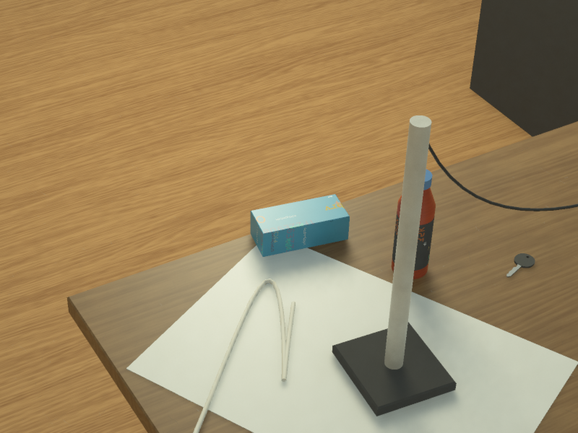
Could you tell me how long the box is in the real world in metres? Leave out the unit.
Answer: 0.13
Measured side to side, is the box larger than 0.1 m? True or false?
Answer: false
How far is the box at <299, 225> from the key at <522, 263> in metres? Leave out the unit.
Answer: 0.30
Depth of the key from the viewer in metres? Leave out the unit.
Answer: 1.61
